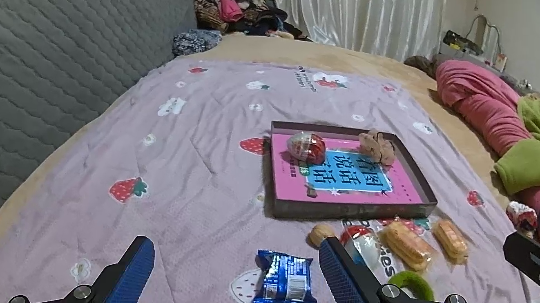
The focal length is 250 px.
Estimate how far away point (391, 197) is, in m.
0.396
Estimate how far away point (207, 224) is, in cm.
34.3
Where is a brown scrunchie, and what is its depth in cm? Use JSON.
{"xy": [377, 147], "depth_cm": 43.4}
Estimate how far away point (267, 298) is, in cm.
25.6
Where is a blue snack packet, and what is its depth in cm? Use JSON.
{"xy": [284, 279], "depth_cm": 26.3}
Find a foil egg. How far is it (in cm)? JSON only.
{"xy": [306, 147], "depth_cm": 44.4}
